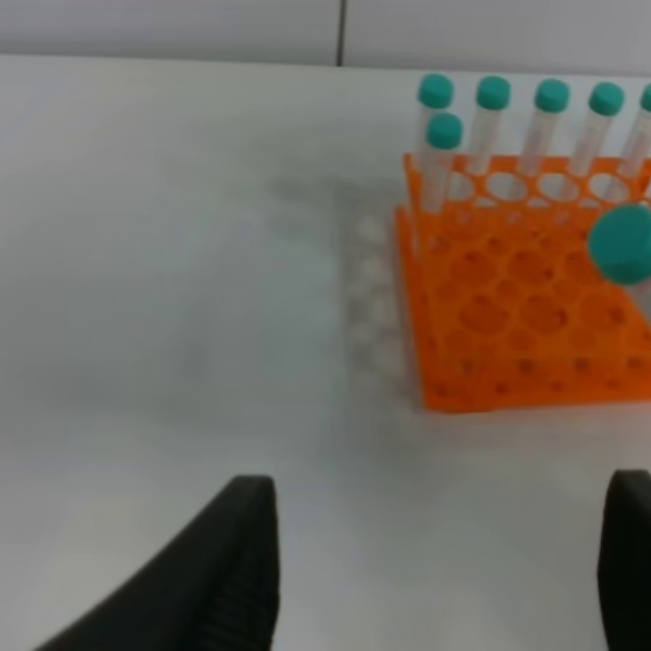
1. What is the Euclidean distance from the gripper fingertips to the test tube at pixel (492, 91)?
The test tube at pixel (492, 91) is 40.9 cm away.
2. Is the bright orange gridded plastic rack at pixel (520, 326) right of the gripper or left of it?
I'd say right.
